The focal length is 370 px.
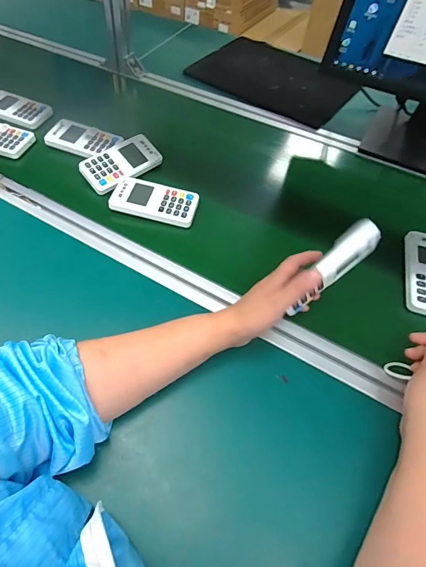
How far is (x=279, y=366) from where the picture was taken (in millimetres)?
471

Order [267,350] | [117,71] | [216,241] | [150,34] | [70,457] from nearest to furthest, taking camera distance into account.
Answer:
[70,457] → [267,350] → [216,241] → [117,71] → [150,34]

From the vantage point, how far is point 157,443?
0.409m

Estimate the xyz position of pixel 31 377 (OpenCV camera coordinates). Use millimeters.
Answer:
(-170, 87, 330)

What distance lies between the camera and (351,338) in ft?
1.989

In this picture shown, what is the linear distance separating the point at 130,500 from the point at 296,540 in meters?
0.163

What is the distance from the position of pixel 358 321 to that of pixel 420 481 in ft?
0.848

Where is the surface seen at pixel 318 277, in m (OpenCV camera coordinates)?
(0.115, -0.009, 0.428)

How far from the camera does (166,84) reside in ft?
2.757

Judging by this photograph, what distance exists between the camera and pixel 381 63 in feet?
2.187

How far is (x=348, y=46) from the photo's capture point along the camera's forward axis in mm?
671

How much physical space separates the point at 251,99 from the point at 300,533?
0.808 meters

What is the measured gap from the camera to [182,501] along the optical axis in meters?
0.382

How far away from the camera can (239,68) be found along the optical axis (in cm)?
91.0

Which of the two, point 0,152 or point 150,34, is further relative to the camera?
point 150,34

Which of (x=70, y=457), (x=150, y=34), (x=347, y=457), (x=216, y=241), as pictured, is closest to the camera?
(x=70, y=457)

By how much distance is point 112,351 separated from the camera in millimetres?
384

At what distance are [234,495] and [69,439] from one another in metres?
0.176

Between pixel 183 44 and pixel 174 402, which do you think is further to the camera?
pixel 183 44

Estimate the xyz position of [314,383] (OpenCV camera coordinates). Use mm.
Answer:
(117, 116, 463)

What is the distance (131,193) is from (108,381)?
0.328m

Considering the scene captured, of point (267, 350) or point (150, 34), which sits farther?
point (150, 34)

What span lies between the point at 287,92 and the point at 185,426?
775mm
